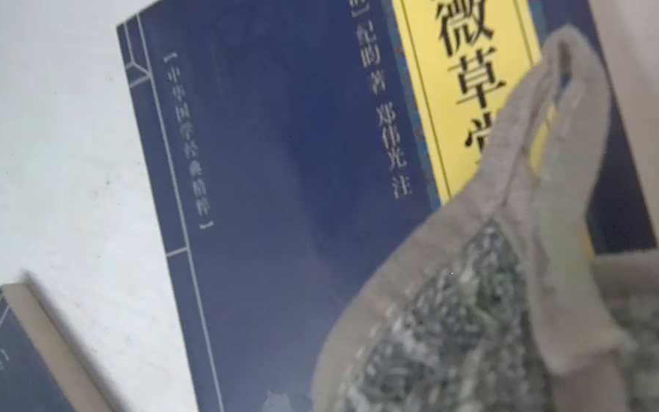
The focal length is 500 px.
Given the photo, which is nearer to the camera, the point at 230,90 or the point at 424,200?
the point at 424,200

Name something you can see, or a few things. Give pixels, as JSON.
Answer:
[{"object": "grey fluffy cloth", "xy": [482, 401]}]

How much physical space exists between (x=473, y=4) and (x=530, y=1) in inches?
0.55

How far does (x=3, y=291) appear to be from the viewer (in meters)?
0.197

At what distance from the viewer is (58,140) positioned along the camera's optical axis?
195mm

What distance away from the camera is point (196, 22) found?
0.540ft

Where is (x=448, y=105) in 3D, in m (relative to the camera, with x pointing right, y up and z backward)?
(0.030, 0.023, -0.121)

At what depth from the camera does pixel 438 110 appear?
0.122m

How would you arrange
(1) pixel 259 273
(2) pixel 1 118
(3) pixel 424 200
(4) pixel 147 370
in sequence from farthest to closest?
1. (2) pixel 1 118
2. (4) pixel 147 370
3. (1) pixel 259 273
4. (3) pixel 424 200

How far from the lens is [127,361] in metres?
0.176

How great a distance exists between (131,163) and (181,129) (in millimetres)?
23

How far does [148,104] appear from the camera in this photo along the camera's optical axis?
0.173 m

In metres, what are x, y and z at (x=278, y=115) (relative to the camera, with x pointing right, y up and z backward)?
(-0.013, 0.024, -0.147)

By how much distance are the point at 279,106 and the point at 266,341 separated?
6.3cm

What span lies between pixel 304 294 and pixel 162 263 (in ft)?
0.173

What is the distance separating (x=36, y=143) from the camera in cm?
20.2

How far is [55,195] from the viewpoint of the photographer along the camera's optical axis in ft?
0.641

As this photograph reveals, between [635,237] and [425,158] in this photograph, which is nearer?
[635,237]
